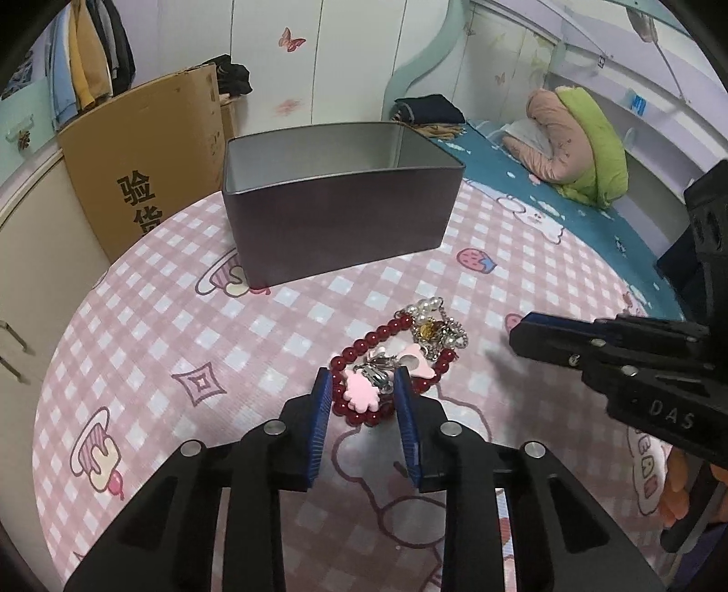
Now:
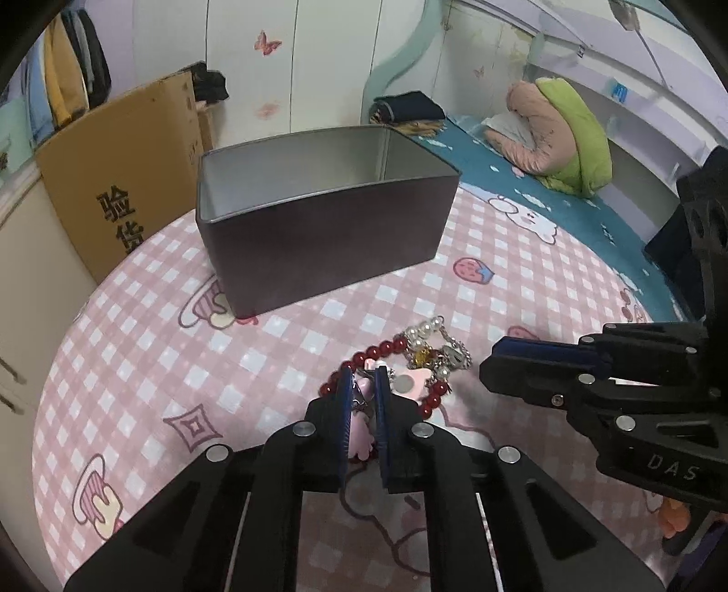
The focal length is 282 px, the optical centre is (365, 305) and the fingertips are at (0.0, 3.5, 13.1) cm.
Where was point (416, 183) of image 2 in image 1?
[424, 172]
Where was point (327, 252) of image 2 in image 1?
[339, 230]
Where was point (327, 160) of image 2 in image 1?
[345, 148]
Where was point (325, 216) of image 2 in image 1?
[339, 196]
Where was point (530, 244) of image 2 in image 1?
[534, 242]
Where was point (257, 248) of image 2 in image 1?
[275, 222]
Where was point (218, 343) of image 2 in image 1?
[231, 309]
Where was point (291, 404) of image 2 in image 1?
[293, 366]
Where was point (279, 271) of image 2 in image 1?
[293, 245]
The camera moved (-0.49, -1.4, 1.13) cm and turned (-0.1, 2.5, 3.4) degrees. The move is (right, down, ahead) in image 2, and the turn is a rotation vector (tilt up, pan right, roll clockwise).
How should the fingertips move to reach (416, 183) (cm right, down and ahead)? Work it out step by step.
Same point in image 1: (424, 172)
Lens distortion: too large to triangulate
Depth ~ 13.3 cm
Right of the camera ~ 2.6 cm
Down from the camera ~ -6.2 cm
From the fingertips = (right, down, depth) - fingertips = (2.6, -6.2, 13.3) - (0.0, 3.5, 13.1) = (2.6, -9.7, 0.2) cm
Is that point where the fingertips would close? no
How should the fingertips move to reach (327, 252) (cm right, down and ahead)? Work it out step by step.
Same point in image 1: (339, 230)
Lens distortion: small
Without the rotation = (339, 230) rotated by (0.1, -2.5, -3.4) degrees = (322, 231)
Shift in y = 231 - 252 = -21 px
Pixels from centre = 231 - 305 = -74 px
Depth = (focal length * move down - pixels from centre * move ahead) / shift = (282 * (-1.4) - (-74) * 1.13) / (-21) = (-394.8 - (-83.62)) / (-21) = -311.18 / (-21) = 14.8 cm
Right of the camera = (x - centre x) * depth / focal length = (327 - 365) * 14.8 / 282 = -2.0 cm
Down from the camera = (y - centre y) * depth / focal length = (252 - 305) * 14.8 / 282 = -2.8 cm
From the fingertips = (right, down, depth) - fingertips = (-2.0, -2.8, 14.8) - (0.0, 3.5, 13.1) = (-2.0, -6.3, 1.7) cm
Is that point where the fingertips would close? no
